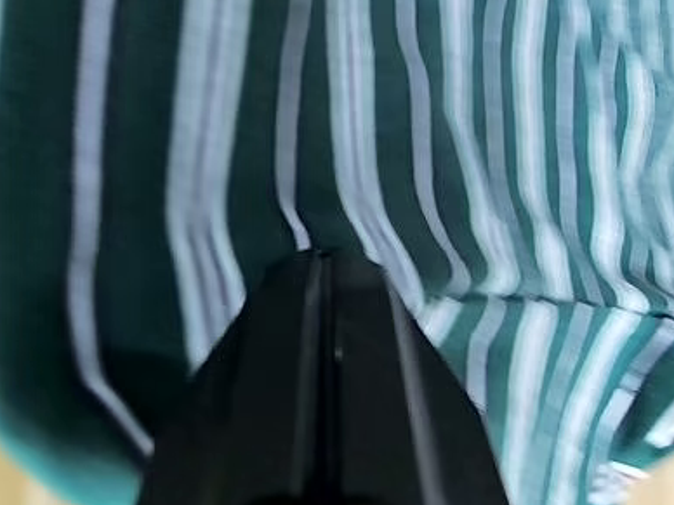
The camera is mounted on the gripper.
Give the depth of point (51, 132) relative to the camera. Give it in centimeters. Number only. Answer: 9.9
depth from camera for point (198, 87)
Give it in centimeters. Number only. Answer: 10.6
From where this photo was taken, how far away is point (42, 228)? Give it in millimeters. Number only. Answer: 98
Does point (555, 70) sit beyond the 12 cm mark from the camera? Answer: yes
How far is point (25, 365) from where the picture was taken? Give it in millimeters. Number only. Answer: 95
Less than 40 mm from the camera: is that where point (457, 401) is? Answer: no
